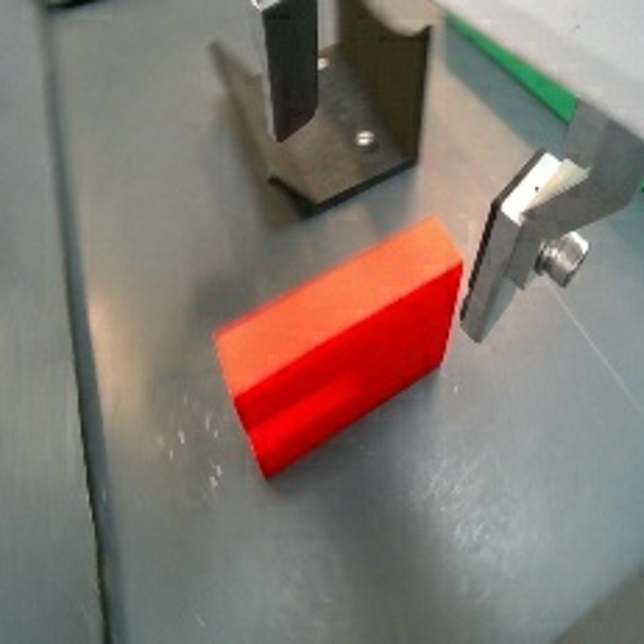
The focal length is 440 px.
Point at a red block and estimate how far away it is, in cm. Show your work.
Pixel: (299, 369)
Endpoints: (235, 408), (456, 289)
Size in pixels = √((456 − 235)² + (408 − 289)²) = 251 px
Actual size ≈ 9.8 cm
Distance = focal length × actual size / size in pixels = 440 × 9.8 / 251 = 17.2 cm
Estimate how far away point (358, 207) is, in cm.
28.1
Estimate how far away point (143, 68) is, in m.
0.359
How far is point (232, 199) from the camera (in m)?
0.287
